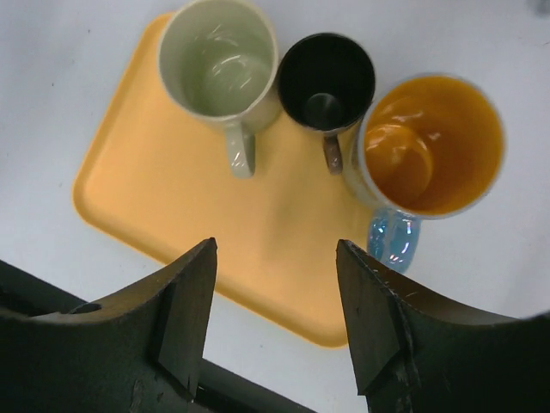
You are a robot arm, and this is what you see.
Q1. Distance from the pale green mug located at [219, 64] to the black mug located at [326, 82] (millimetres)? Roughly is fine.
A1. 105

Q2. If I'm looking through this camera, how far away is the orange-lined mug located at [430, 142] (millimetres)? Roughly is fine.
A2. 281

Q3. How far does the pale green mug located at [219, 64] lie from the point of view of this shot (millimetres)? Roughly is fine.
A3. 310

